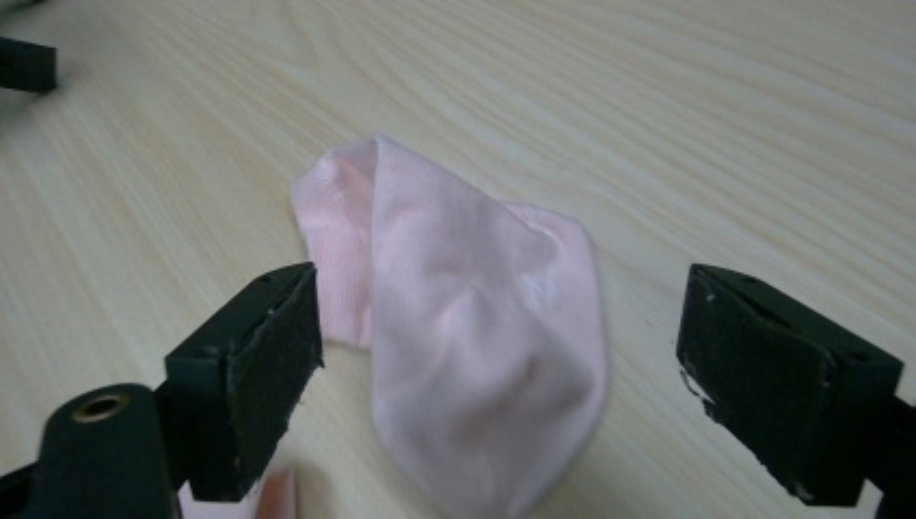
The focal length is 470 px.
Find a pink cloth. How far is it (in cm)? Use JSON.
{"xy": [459, 284], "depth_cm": 12.8}
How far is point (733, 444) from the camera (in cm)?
13.2
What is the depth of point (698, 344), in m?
0.09
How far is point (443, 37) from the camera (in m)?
0.22
